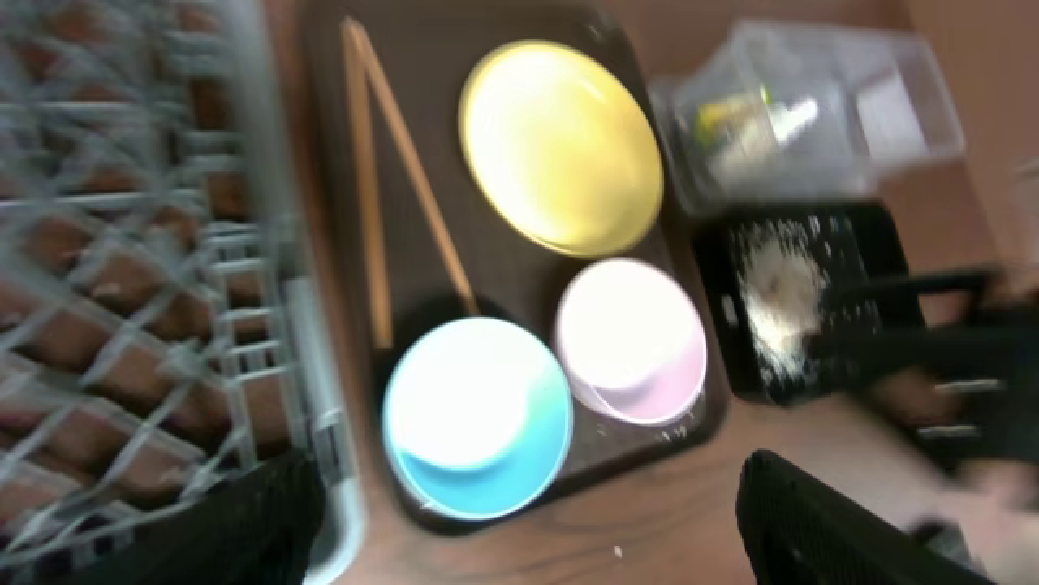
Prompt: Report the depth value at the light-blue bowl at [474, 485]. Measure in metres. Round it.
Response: 0.34 m

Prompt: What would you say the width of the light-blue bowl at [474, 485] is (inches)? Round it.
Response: 5 in

